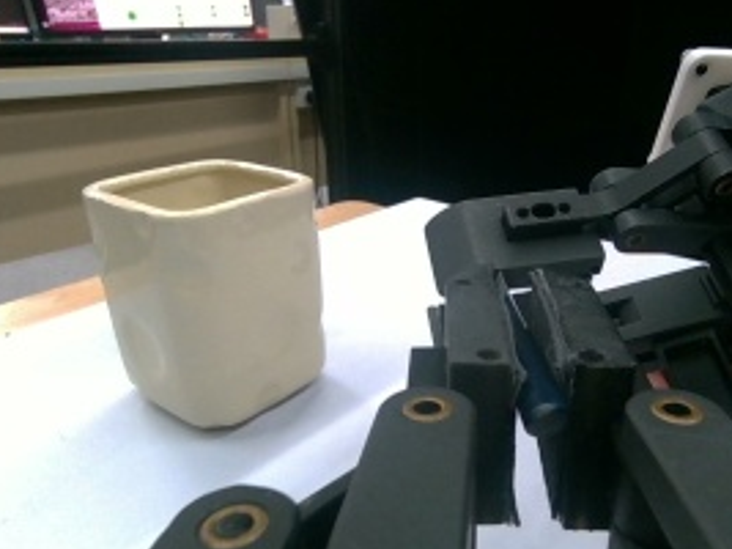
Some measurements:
Would pulling the handle to the right bring it closer to the centre of the photo?
Answer: no
A hand sweeping in sideways from the right side of the frame would come level with which one first, the cup or the handle?
Answer: the handle
To slide the cup to the nearest side edge of the photo, which way should it move, left or right?
Answer: left
Which of the cup or the handle could a straight wire from the camera reach using the shorter length?
Answer: the handle
Does `assert z(the cup) >= z(the handle)` pass, with z the distance along the camera's optical axis?
Answer: yes
